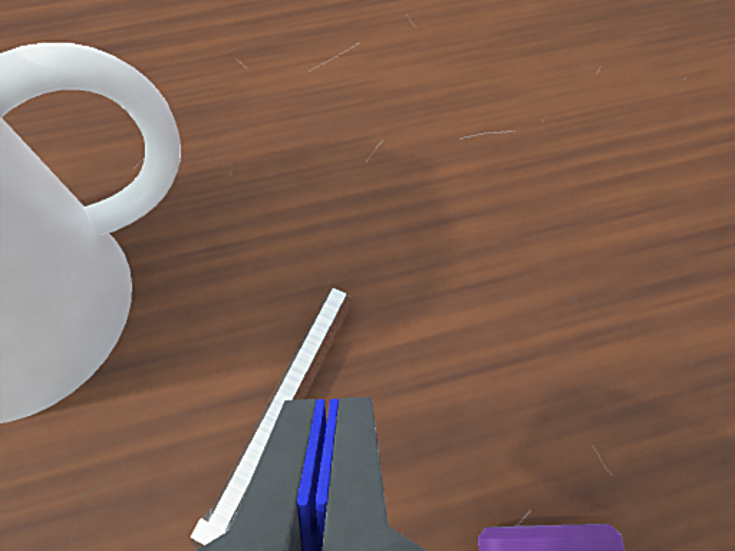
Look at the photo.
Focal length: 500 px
For the TCP to aim directly at point (9, 490), the required in-plane correction is 9.8 cm to the left and 3.9 cm down.
The lateral shift required before the jaws line up with the hex key is 1.7 cm to the left.
The end effector points straight at point (638, 102) after shifting 12.1 cm to the right and 7.4 cm up.
The distance from the fingertips to point (27, 86) is 10.2 cm.
